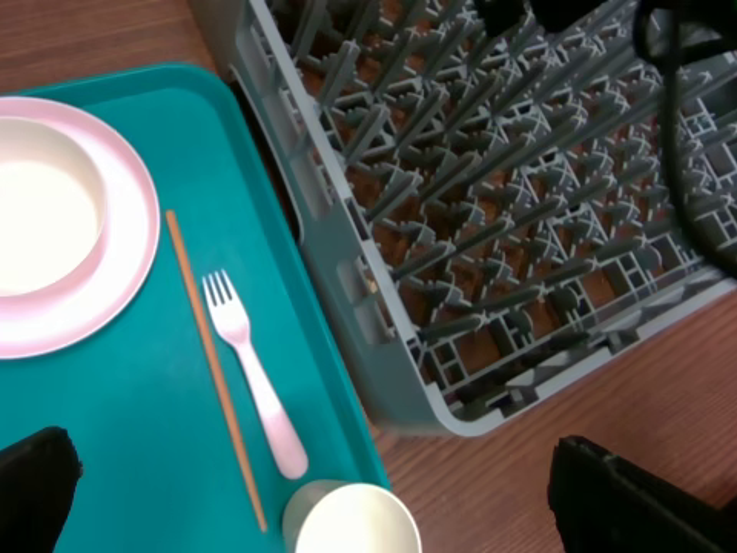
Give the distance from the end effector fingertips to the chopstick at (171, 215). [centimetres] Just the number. 31.2
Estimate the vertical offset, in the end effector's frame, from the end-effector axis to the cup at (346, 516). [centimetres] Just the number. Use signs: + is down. 17.6
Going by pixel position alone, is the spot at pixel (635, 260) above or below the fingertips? above
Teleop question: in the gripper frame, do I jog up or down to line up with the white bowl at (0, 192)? down
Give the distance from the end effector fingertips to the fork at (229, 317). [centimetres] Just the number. 28.0
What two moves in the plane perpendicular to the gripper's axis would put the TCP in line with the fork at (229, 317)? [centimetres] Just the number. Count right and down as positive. [-6.3, 11.6]
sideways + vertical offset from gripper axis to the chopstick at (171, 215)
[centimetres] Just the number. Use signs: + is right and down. [-10.8, 5.2]
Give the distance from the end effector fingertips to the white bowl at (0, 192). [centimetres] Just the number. 34.9
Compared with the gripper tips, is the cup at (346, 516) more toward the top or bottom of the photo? bottom
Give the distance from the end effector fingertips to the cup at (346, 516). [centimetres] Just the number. 21.6
